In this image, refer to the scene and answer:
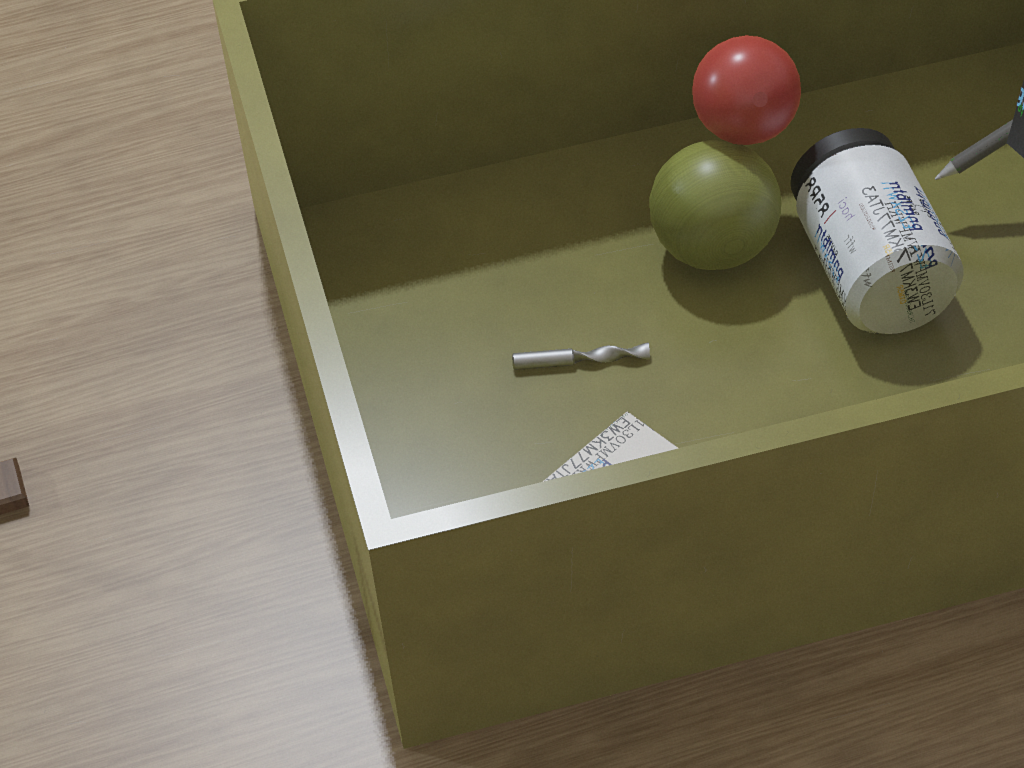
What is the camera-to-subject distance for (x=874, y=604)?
1201 mm

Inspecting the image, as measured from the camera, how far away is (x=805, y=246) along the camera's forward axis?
4.551 ft

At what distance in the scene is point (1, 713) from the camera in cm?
121.3

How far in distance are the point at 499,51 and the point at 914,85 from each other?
274 mm

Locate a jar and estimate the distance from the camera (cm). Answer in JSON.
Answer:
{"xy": [875, 232], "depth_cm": 129.9}

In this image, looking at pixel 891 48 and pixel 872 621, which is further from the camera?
pixel 891 48

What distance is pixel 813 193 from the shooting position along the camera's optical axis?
4.398 feet

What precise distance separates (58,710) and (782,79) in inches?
20.59

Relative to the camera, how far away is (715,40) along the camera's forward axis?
4.653ft

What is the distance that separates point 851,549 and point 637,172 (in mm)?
359

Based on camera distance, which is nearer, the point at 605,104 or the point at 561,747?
the point at 561,747

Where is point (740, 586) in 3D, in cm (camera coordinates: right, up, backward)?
(11.2, -9.9, -115.6)

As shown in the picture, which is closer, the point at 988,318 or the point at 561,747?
the point at 561,747

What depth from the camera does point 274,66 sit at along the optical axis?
134.3cm

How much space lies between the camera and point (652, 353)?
1341mm

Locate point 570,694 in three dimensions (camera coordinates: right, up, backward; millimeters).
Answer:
(29, -157, -1189)

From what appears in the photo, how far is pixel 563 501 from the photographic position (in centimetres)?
106.7

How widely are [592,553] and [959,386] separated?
0.616 feet
